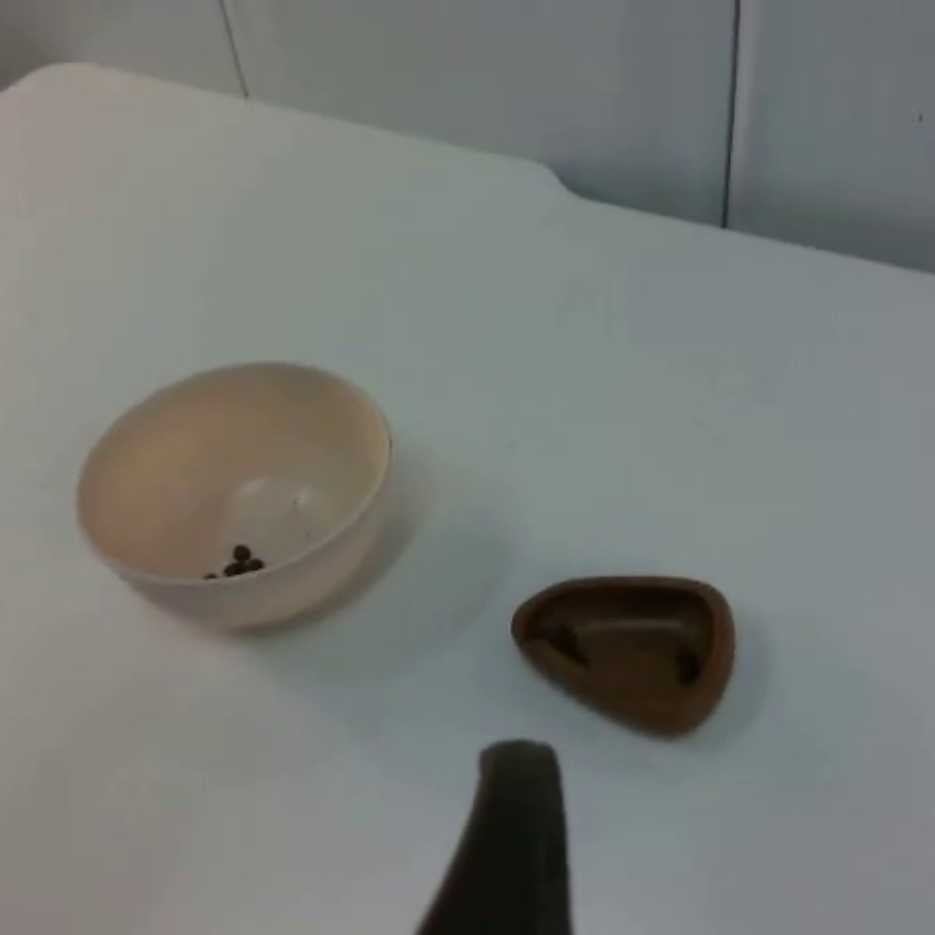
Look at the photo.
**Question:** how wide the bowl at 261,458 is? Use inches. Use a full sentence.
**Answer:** The true width of the bowl at 261,458 is 5.6in.

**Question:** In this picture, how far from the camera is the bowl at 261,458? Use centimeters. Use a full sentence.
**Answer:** From the viewpoint of this photo, the bowl at 261,458 is 61.5cm away.

